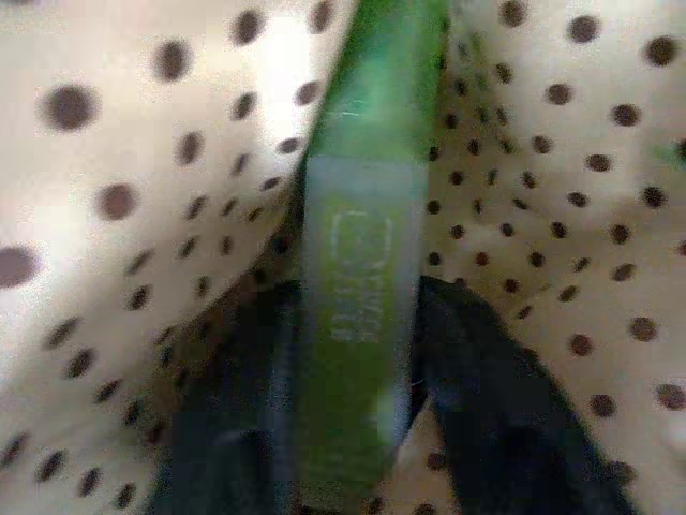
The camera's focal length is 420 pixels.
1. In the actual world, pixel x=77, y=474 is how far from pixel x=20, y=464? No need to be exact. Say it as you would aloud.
ten millimetres
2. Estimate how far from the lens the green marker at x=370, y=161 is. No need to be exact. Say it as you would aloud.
seventy-nine millimetres
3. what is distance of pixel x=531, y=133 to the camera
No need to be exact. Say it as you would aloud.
ninety-one millimetres
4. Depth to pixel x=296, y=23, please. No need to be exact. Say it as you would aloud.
sixty-four millimetres
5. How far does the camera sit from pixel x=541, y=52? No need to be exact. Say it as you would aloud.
eighty-two millimetres
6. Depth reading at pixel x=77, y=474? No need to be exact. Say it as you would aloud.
seventy millimetres
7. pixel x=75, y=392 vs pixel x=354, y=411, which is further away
pixel x=354, y=411
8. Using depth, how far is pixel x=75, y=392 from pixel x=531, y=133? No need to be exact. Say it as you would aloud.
ninety-nine millimetres
